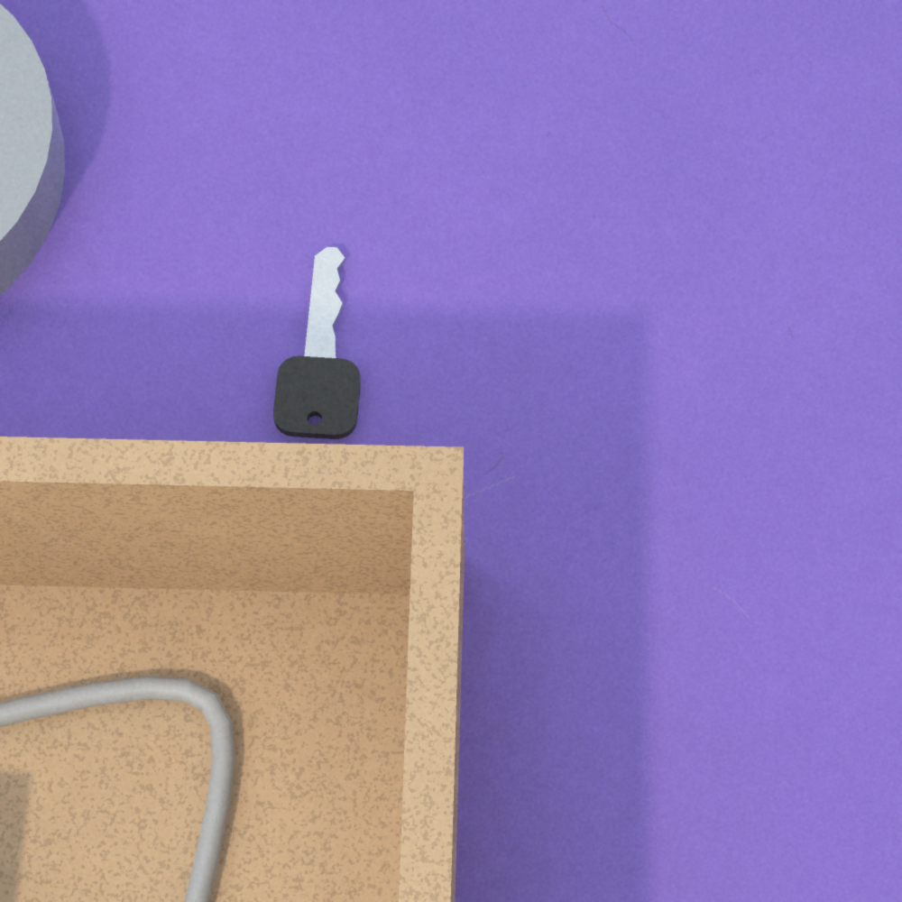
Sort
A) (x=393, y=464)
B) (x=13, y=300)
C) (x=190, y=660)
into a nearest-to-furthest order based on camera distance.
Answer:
(x=393, y=464) → (x=190, y=660) → (x=13, y=300)

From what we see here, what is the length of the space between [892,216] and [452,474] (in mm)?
179

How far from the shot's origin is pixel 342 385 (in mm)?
698

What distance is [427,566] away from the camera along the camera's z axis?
1.973 ft

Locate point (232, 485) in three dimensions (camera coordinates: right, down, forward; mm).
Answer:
(-51, 8, 610)

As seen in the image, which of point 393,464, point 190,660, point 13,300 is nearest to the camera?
point 393,464

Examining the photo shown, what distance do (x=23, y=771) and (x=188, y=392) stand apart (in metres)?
0.113

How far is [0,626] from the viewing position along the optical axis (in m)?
0.673

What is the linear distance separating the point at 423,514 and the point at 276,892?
0.357 ft

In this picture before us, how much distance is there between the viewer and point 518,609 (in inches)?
26.64

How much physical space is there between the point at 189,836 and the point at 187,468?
100mm

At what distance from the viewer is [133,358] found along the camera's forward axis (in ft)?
2.315

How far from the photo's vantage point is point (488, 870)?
2.131 feet

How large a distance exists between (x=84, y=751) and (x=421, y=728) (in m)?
0.114

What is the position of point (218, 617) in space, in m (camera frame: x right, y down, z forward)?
(-0.060, 0.043, 0.673)

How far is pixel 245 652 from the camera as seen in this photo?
66.9 centimetres

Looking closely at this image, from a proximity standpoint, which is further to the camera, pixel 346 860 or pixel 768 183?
pixel 768 183

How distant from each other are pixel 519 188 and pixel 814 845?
7.92 inches

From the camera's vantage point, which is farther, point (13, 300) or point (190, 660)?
point (13, 300)

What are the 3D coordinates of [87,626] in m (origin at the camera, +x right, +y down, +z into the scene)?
(-0.094, 0.045, 0.672)

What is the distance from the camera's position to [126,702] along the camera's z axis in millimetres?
664

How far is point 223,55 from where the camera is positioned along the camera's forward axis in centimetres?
74.3
